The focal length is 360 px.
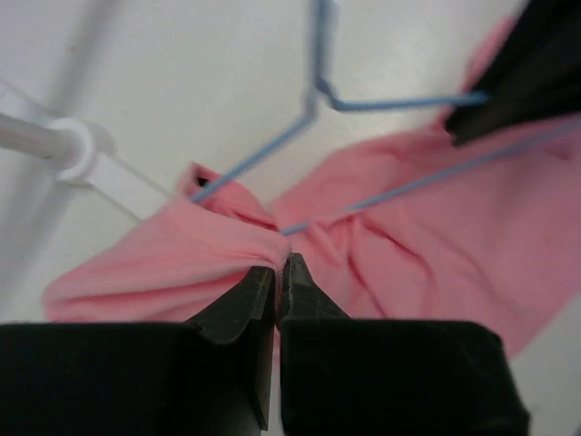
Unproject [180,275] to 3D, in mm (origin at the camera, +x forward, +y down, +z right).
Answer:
(160, 24, -51)

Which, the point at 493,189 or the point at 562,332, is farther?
the point at 562,332

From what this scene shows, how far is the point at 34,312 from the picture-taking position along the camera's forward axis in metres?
0.34

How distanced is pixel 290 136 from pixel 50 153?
7.60 inches

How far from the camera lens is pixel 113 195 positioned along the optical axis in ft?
0.99

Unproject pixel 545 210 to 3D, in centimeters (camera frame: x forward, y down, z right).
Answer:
(23.3, -0.8, 16.7)

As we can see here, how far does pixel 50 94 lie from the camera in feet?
1.09

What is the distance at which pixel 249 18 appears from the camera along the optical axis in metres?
0.30

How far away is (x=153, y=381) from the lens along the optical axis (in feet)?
0.12

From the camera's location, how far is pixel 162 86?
1.038 ft

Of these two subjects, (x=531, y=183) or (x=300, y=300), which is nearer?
(x=300, y=300)

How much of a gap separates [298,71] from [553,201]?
0.21m

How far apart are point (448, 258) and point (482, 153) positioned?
0.08 meters

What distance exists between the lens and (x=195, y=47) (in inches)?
12.27

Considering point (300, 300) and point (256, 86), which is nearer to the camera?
point (300, 300)

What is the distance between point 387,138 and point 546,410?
9.51 inches

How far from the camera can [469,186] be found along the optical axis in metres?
0.24
